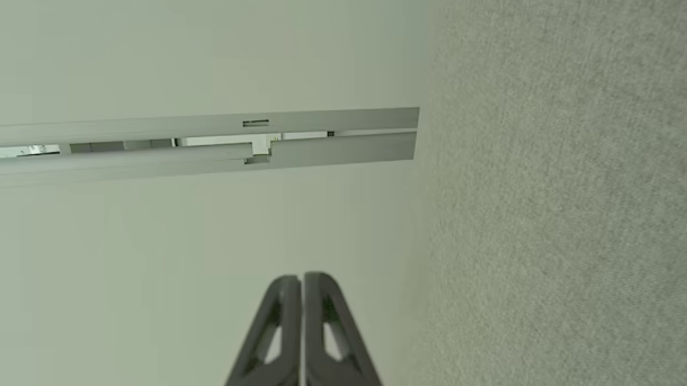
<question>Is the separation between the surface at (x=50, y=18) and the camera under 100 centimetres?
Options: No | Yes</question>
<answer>Yes</answer>
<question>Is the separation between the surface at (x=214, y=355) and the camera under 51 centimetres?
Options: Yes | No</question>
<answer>No</answer>
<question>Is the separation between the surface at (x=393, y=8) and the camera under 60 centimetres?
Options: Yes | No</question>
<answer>No</answer>
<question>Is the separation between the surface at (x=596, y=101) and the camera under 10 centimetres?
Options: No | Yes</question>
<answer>No</answer>
